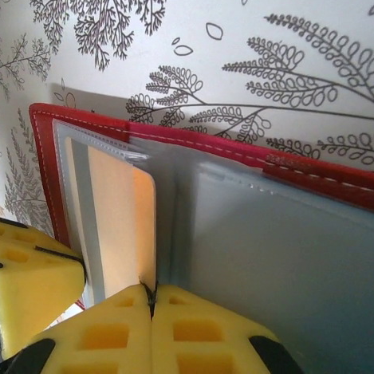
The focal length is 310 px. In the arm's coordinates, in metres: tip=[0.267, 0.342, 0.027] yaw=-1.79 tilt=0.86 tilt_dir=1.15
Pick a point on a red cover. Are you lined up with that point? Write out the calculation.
Red cover: pixel (45, 167)
Where the gripper would land if lowered straight down: (173, 287)
Error right in the image ≈ -0.075 m
Error up in the image ≈ 0.028 m
Image right, in the arm's axes = (cos(yaw), sin(yaw)) = (cos(-1.79), sin(-1.79)) = (-0.217, -0.976)
Image up, in the arm's axes = (-sin(yaw), cos(yaw)) = (0.976, -0.217)
Move = error right × image right + error up × image up = -0.075 × (-0.217, -0.976) + 0.028 × (0.976, -0.217) = (0.044, 0.067) m
Goal = tip + move = (0.267, 0.342) + (0.044, 0.067) = (0.311, 0.409) m
Length of the move = √(0.044² + 0.067²) = 0.080 m
Lined up (within 0.02 m)? 0.080 ≥ 0.02, so no
